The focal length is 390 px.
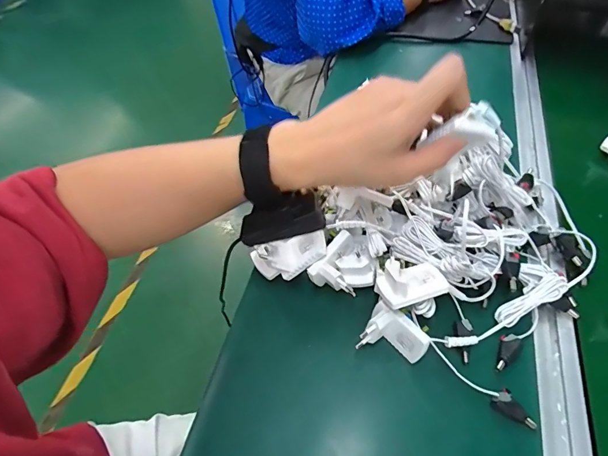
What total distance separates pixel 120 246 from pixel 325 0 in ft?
1.673

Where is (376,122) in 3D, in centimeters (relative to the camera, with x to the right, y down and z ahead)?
(5.1, -7.4, 27.0)

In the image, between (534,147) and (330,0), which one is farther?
(330,0)

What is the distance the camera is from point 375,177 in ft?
0.968

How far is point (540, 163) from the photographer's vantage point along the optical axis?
0.503 m

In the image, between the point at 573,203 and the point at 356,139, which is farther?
the point at 573,203

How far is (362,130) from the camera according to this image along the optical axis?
0.271 m

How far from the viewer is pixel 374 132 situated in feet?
0.892

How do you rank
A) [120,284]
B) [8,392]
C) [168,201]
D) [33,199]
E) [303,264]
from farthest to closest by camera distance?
1. [120,284]
2. [303,264]
3. [168,201]
4. [33,199]
5. [8,392]

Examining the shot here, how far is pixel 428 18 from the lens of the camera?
731mm

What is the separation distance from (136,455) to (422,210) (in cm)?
43.6

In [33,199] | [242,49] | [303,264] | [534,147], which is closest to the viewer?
[33,199]

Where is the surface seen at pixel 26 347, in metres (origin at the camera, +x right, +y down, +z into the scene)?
(-0.176, 0.077, 0.270)

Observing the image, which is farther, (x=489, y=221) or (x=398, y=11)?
(x=398, y=11)

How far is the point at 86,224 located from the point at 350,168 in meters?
0.225

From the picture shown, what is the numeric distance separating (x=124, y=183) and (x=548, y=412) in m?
0.414

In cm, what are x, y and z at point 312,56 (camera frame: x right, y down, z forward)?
(2.2, -40.3, 91.8)

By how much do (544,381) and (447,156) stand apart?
23.5 centimetres

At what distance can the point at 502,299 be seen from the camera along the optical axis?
37.7 cm

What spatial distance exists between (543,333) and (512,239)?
0.098 meters

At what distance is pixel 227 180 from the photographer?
1.095 ft

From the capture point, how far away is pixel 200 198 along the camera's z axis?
1.117 ft

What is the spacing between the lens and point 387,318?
35.6cm
